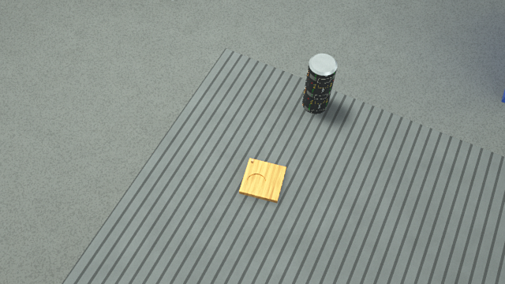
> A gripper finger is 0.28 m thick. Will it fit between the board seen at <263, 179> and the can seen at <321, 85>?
No.
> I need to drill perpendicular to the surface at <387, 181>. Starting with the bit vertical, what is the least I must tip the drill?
0°.
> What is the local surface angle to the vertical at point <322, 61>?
90°.
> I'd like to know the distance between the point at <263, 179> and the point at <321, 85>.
0.21 m.
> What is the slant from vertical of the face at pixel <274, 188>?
89°.
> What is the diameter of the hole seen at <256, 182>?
0.04 m.
